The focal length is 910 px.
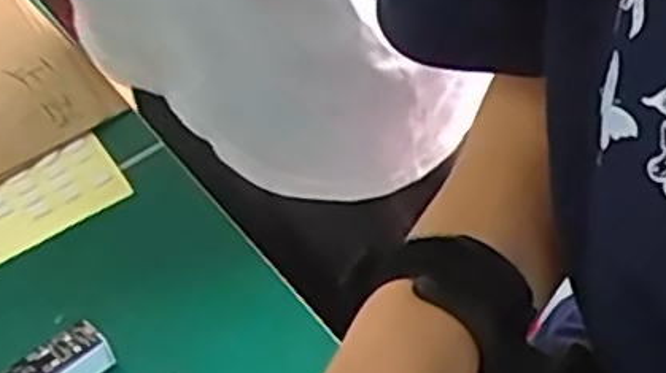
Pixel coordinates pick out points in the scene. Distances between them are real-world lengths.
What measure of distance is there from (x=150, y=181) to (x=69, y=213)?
0.07 meters

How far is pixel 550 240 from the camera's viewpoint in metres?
0.28

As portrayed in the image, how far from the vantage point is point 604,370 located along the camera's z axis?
0.915ft

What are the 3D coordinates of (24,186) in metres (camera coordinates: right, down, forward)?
(-0.238, 0.001, 0.749)

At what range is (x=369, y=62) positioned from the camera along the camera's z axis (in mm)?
609

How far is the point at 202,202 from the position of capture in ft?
2.55

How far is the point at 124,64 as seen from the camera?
2.621ft

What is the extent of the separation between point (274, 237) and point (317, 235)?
1.85 inches

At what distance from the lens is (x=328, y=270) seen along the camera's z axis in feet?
2.92

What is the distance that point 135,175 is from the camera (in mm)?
742

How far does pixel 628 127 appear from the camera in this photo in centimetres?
21.5

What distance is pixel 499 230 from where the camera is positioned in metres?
0.29

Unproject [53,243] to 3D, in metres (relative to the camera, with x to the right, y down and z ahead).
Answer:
(-0.209, 0.044, 0.720)

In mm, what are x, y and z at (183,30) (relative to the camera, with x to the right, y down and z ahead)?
(-126, -134, 818)

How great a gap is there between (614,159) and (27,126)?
2.116 ft
